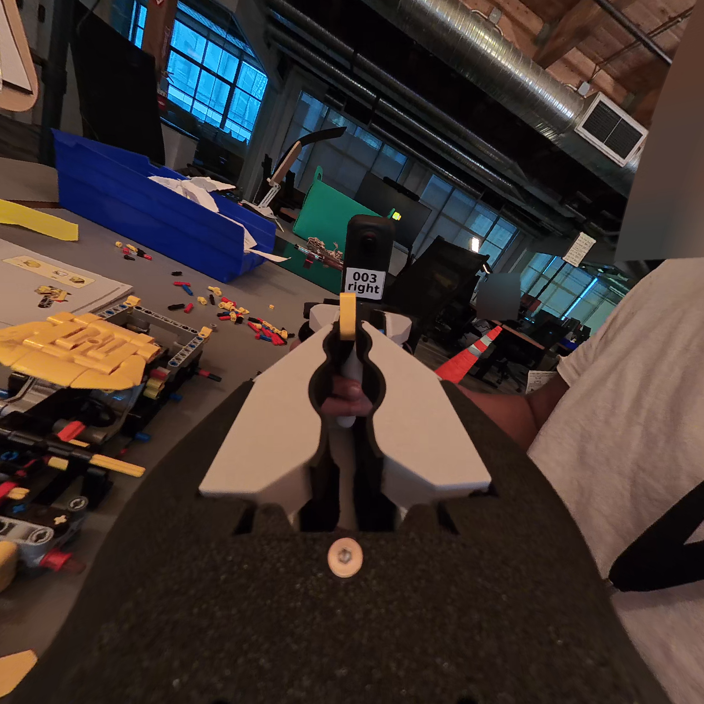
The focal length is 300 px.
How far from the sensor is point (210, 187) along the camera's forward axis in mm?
595

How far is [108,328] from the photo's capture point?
185 millimetres

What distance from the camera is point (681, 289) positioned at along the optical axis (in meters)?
0.253

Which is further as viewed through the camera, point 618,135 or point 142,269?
point 618,135

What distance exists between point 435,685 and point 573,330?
533.1cm

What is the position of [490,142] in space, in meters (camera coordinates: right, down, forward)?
(2.238, -3.403, 4.788)

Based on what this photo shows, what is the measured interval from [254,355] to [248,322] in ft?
0.259

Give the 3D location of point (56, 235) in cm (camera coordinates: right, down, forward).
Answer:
(-37.7, -14.8, 37.7)

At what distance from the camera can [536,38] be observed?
310.8 cm

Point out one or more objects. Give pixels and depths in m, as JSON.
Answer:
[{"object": "blue bin", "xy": [152, 205], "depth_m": 0.446}]

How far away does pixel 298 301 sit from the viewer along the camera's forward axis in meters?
0.614

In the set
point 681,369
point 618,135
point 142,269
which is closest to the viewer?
point 681,369

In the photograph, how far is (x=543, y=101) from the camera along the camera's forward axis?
2859 millimetres

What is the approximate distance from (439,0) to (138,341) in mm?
3942

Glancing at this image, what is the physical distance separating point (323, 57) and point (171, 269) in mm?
6526

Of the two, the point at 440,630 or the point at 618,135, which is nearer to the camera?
the point at 440,630

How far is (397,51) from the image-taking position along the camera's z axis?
4.231 meters

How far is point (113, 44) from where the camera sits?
102.1cm
